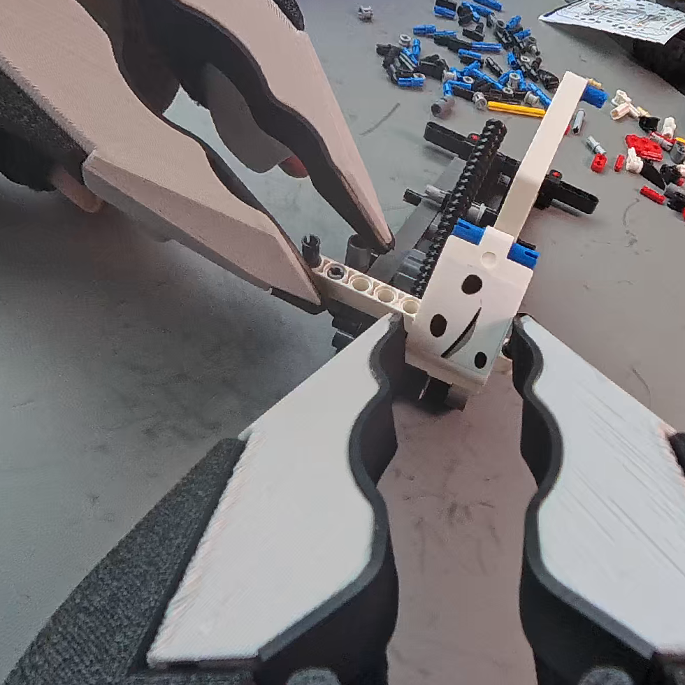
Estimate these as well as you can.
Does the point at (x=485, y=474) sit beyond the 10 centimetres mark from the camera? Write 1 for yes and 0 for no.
1
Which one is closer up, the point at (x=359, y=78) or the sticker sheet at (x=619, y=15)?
The point at (x=359, y=78).
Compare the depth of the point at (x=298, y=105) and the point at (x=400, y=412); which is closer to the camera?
The point at (x=298, y=105).
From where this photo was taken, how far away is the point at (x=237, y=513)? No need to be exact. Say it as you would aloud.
Eight centimetres.
